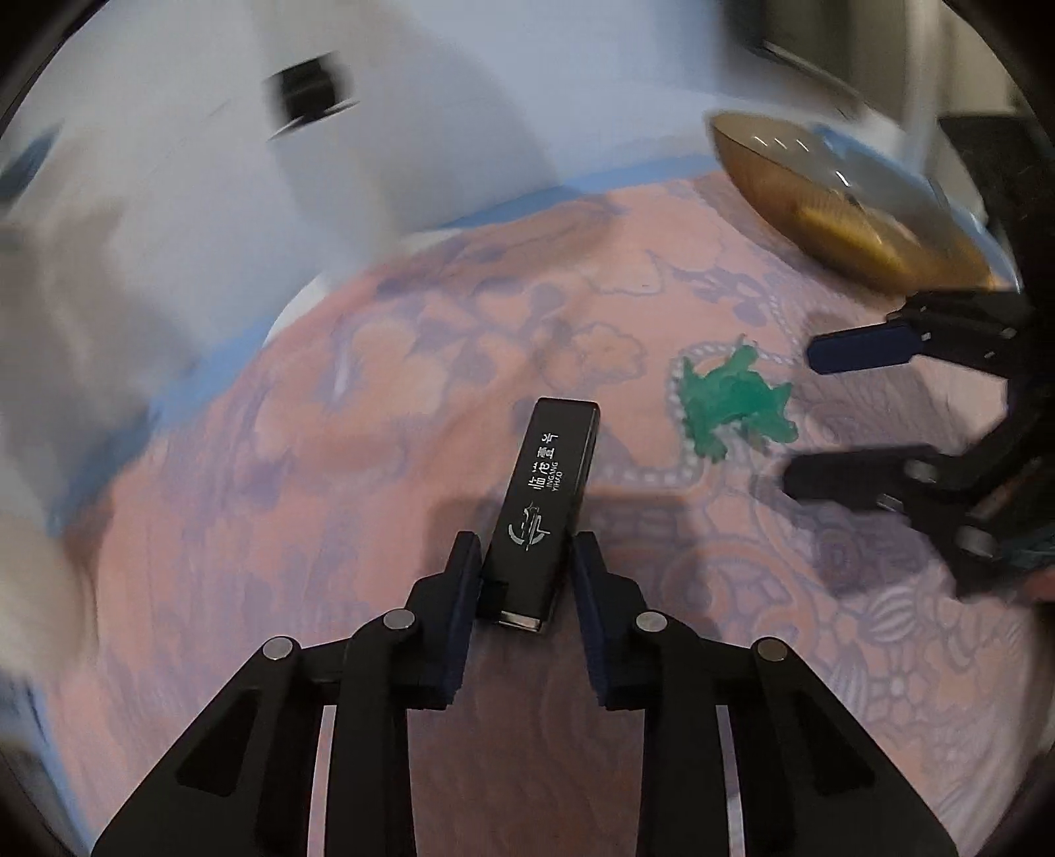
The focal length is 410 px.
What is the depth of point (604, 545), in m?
0.128
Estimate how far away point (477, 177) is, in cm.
26.4
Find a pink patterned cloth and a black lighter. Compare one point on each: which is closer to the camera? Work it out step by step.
Pink patterned cloth: pixel (298, 510), depth ≈ 13.9 cm
Black lighter: pixel (525, 558), depth ≈ 11.8 cm
Comparison: 11.8 < 13.9
Closer: black lighter
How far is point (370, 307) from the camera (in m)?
0.174
